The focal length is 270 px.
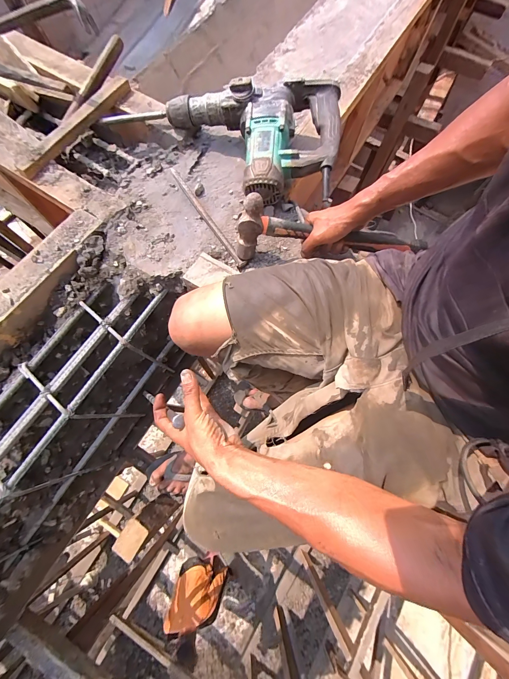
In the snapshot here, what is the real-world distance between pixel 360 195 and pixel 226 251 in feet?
0.857

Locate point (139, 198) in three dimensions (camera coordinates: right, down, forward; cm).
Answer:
(-24.5, -30.0, 58.4)

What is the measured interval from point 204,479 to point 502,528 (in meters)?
0.309

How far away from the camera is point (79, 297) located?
1.782 feet

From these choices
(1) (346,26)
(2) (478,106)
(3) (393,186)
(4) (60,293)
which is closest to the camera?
(2) (478,106)

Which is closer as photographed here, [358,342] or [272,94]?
[358,342]

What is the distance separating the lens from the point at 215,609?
2006 mm

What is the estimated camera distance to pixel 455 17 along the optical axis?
4.196 feet

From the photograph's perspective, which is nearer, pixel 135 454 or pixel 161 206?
pixel 161 206

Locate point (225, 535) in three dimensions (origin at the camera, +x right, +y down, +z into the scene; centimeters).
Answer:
(-3.7, 24.9, 34.9)

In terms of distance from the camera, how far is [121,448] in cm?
77.0

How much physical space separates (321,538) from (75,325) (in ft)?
1.851

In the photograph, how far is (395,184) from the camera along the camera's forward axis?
405 millimetres

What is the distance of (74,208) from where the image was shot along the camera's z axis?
0.562 m

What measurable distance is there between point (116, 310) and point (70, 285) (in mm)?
98

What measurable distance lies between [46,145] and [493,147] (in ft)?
2.567

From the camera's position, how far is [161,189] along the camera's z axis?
0.597 metres

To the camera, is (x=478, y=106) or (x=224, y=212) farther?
(x=224, y=212)

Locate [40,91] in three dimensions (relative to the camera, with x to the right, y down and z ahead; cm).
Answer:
(-50.7, -58.7, 65.1)

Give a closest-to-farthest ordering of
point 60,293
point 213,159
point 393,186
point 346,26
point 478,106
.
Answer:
point 478,106 → point 393,186 → point 60,293 → point 213,159 → point 346,26

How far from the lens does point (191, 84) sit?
878mm

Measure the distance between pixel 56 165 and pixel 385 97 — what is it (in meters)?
1.311

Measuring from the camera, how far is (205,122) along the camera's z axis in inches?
23.58
